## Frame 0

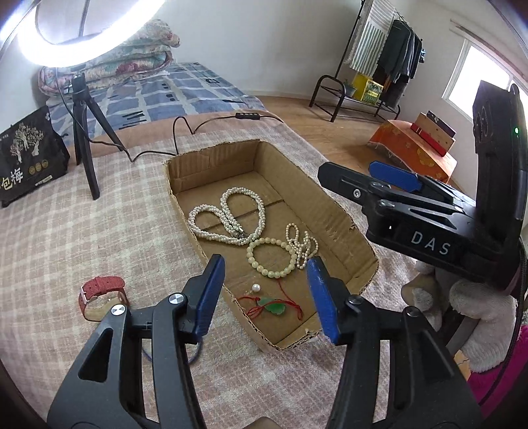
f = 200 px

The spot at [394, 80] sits 1.47 m from the camera.
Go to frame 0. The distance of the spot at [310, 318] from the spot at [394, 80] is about 2.31 m.
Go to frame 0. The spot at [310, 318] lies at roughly 0.21 m from the camera.
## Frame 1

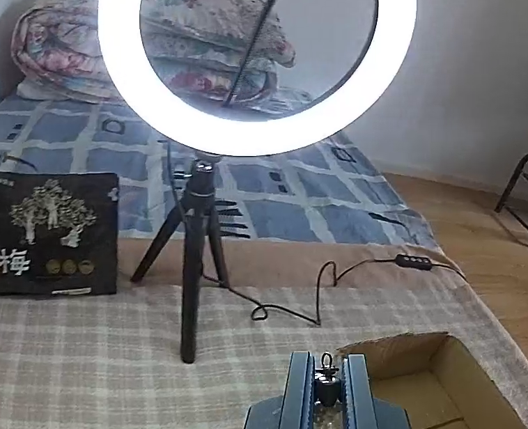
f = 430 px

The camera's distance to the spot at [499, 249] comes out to 1.60 m.
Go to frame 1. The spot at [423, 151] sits 1.95 m from the camera.
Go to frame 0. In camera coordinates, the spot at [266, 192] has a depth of 0.32 m.
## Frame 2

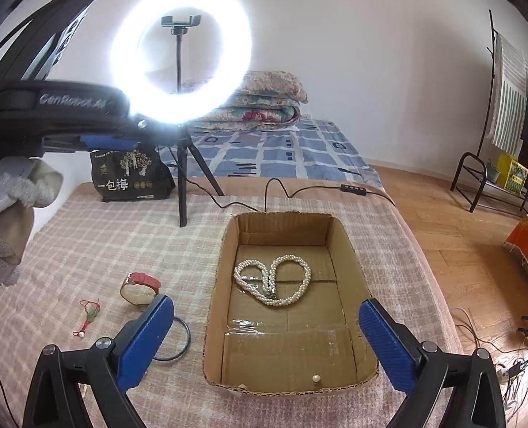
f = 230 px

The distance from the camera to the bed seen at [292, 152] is 0.84 m.
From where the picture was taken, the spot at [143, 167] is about 0.49 m away.
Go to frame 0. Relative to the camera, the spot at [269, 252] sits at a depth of 0.26 m.
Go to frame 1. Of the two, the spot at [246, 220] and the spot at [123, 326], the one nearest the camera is the spot at [123, 326].
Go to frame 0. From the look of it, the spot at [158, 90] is 0.62 m from the camera.
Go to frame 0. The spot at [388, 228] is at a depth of 0.08 m.
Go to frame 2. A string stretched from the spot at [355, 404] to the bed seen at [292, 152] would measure 0.80 m.
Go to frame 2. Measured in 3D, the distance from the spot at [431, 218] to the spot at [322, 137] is 0.79 m.
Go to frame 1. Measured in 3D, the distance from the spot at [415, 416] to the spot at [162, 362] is 0.28 m.
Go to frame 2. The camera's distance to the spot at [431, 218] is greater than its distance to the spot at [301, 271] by 0.73 m.
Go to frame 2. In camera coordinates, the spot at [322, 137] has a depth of 1.06 m.
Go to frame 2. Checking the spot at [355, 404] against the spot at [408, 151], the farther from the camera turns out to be the spot at [408, 151].
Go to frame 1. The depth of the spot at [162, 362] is 0.42 m.
